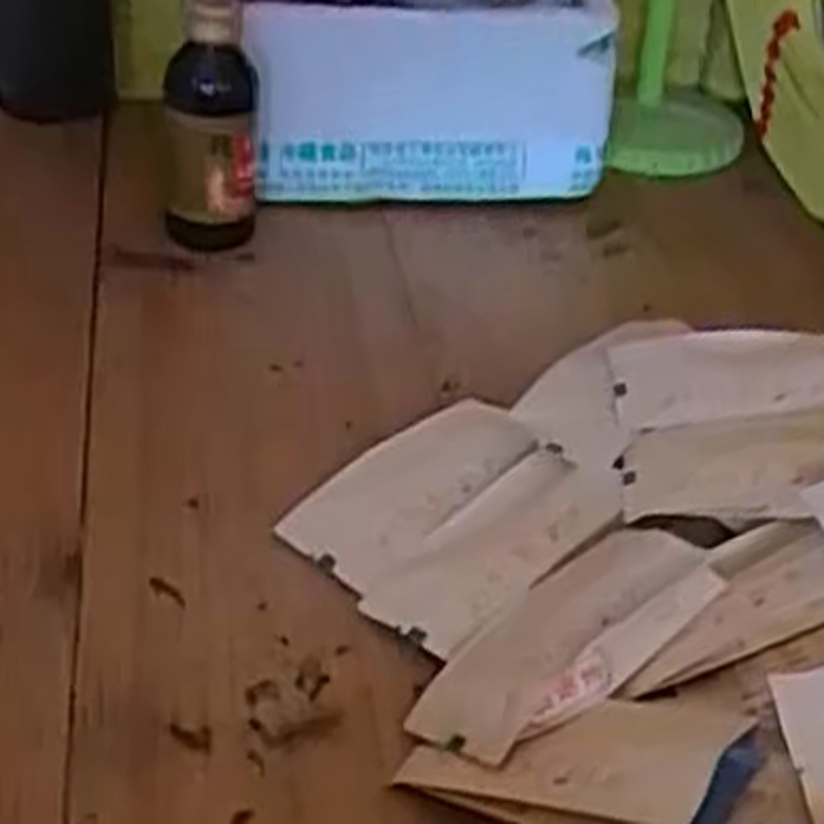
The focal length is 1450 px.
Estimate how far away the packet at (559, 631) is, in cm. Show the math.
Opposite edges: (440, 745), (659, 529)
Real size ≈ 10.2 cm
Apparent size = √((659 − 440)² + (745 − 529)²) = 308 px
Depth = focal length × real size / apparent size = 1450 × 10.2 / 308 = 48.0 cm
